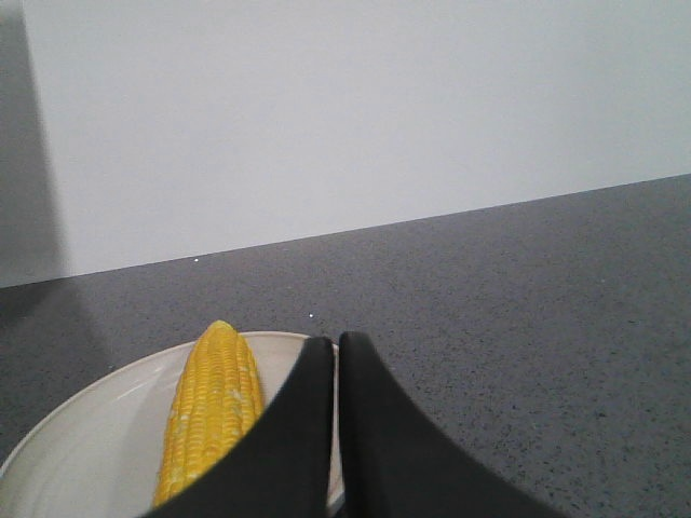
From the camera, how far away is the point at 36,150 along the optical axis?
0.609 meters

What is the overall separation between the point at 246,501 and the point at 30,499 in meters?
0.261

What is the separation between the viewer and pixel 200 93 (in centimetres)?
60.4

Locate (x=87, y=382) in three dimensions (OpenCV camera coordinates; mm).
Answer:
(-184, 113, 402)

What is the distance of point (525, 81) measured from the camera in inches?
24.48

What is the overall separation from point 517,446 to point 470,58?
460 millimetres

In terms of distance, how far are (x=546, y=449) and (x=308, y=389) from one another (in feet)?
0.753

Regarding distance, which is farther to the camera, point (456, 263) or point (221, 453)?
point (456, 263)

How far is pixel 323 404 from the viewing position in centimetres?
8.7

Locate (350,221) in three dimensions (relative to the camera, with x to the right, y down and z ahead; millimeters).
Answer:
(20, -12, 652)

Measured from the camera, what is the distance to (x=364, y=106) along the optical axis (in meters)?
0.619

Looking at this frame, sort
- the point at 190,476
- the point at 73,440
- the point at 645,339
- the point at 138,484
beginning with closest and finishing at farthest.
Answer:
1. the point at 190,476
2. the point at 138,484
3. the point at 73,440
4. the point at 645,339

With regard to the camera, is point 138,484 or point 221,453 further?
point 138,484

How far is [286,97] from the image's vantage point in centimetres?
61.1

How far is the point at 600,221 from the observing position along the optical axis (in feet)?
1.823

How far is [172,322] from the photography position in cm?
46.9

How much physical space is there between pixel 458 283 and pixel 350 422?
1.232 ft

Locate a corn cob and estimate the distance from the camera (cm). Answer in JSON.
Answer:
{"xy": [212, 414], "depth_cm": 24.7}
